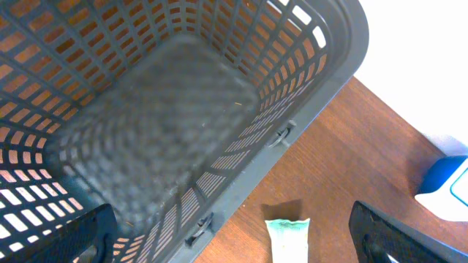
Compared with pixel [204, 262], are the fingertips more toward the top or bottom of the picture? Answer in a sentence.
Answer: The fingertips are closer to the top edge than pixel [204, 262].
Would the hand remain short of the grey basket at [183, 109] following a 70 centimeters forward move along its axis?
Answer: no
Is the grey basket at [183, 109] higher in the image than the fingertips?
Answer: Yes.
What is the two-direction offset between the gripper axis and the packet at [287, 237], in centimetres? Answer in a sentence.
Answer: The move is 10.1 centimeters to the right and 31.2 centimeters down.
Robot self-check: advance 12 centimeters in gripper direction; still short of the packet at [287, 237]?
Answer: yes
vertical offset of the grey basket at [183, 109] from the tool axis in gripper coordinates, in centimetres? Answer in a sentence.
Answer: For the arm to point straight at the grey basket at [183, 109], its up/down shift in the gripper frame is 8.9 centimeters down.
